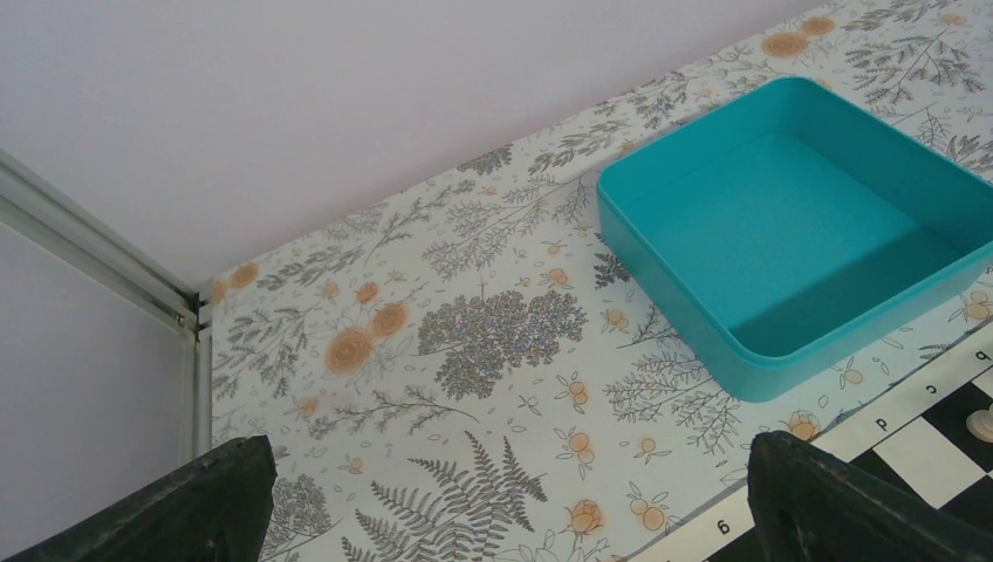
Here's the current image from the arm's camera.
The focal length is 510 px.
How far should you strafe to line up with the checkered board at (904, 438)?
224mm right
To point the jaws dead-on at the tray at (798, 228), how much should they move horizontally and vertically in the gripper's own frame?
214mm right, 51mm down
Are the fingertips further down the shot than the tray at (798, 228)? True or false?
True
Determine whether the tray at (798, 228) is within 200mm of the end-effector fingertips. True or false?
False
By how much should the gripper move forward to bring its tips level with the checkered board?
149mm
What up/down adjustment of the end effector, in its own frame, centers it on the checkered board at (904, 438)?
128mm down
